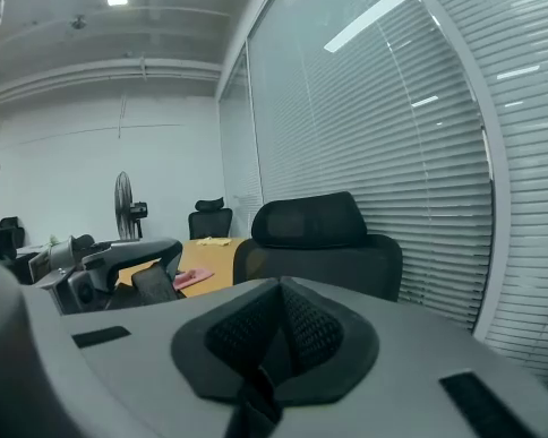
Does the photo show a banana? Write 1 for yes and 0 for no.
0

